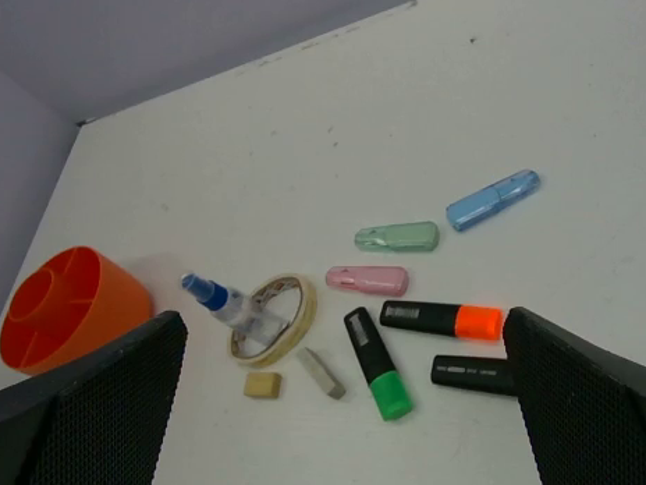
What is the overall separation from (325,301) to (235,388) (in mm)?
121

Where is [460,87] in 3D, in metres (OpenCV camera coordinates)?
(0.145, -0.164, 0.572)

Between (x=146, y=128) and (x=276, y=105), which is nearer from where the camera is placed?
(x=276, y=105)

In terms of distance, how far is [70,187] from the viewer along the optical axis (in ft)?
3.033

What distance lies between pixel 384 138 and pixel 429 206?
11.5cm

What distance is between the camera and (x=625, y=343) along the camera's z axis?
37.2cm

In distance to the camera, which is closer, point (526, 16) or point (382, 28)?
point (526, 16)

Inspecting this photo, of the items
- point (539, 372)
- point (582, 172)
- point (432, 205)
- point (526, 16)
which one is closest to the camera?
point (539, 372)

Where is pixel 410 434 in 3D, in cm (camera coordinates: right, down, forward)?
(6.8, 15.0, 42.4)

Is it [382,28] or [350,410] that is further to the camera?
[382,28]

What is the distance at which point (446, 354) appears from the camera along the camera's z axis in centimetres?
43.9

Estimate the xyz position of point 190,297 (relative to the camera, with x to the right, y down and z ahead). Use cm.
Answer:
(-15.2, 6.3, 63.6)

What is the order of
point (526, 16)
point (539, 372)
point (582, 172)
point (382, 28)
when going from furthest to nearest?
1. point (382, 28)
2. point (526, 16)
3. point (582, 172)
4. point (539, 372)

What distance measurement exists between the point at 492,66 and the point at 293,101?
26.4 centimetres

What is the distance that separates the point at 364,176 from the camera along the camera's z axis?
23.00 inches

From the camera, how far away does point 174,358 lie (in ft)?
0.467

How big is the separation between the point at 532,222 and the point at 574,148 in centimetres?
7.9

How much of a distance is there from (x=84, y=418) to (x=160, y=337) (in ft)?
0.125

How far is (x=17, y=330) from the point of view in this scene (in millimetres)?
596

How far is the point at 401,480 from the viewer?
0.410 meters

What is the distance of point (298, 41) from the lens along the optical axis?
81.2 centimetres

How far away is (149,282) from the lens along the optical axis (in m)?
0.690

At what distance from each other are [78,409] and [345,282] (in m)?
0.429
